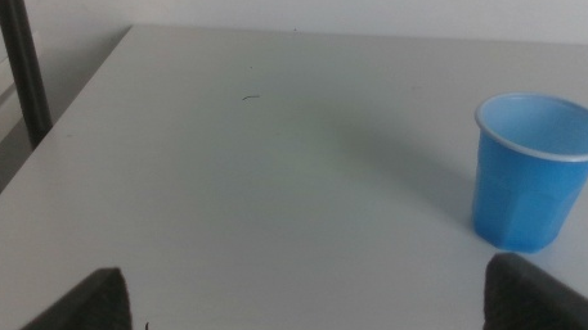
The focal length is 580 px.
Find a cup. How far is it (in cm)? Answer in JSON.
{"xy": [538, 173], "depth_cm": 31.4}
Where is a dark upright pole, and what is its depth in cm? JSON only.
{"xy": [17, 32], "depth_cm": 42.0}
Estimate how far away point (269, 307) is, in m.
0.313
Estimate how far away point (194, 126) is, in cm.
46.9
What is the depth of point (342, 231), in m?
0.366
